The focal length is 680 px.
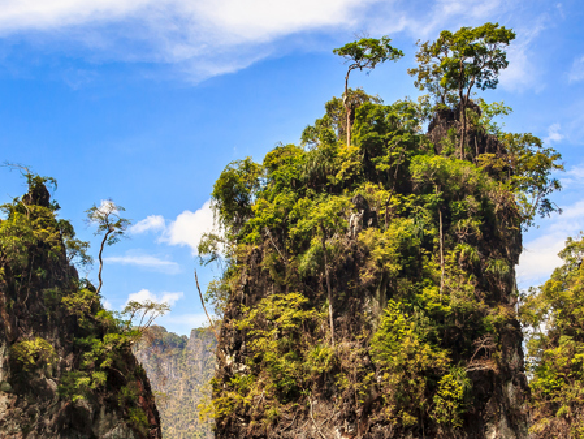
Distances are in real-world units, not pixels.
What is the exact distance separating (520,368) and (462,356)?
14.3 feet

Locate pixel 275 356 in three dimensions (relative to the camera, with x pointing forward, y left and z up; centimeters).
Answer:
(3326, 85, -676)

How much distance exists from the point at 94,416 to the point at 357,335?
64.2 feet

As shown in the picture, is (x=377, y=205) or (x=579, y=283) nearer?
(x=377, y=205)

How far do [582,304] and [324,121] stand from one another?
2175 centimetres

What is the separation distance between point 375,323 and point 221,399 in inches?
369

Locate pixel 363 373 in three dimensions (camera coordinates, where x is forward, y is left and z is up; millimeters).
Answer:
(31611, -3340, -7197)

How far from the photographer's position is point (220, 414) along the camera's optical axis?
116 ft

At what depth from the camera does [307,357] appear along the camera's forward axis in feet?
108

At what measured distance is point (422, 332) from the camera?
3084 cm

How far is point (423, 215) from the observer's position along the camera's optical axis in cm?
3470

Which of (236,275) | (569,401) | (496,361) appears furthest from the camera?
(569,401)

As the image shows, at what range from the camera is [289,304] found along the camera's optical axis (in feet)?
112

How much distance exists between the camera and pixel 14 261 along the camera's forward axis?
126 feet

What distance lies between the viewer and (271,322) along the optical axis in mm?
34513

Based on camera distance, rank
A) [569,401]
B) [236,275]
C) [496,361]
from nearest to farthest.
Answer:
[496,361], [236,275], [569,401]

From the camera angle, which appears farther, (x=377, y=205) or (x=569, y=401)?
(x=569, y=401)

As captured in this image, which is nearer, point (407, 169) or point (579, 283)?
point (407, 169)

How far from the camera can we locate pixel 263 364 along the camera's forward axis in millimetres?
34257

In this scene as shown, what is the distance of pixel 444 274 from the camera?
33.4 m

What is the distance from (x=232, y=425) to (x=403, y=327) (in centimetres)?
1090

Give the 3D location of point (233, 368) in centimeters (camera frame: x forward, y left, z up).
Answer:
(3600, 315, -797)

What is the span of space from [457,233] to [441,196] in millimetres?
2141
